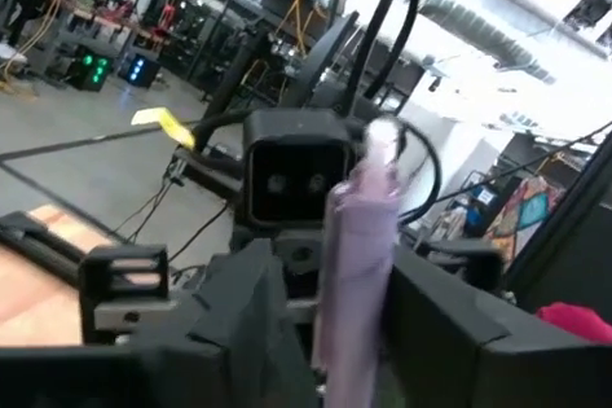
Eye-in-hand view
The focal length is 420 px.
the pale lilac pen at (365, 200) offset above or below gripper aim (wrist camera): 2.3 centimetres up.
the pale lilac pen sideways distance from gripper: 0.8 centimetres to the right.
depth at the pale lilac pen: 8.4 centimetres.
